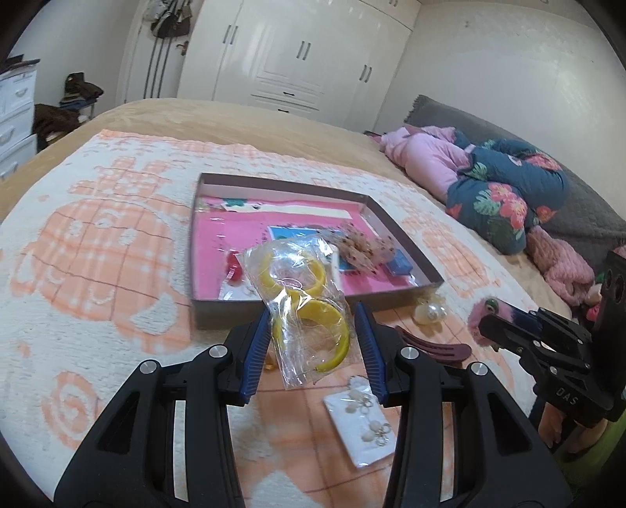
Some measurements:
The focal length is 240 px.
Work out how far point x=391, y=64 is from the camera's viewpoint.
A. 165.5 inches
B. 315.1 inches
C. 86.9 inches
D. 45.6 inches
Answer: C
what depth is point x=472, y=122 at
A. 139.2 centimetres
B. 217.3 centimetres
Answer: A
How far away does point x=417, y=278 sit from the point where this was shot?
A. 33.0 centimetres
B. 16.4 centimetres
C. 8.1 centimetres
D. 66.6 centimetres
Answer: A
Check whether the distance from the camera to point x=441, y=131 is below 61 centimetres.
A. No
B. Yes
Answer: A
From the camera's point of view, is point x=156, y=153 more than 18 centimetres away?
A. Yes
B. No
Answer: A
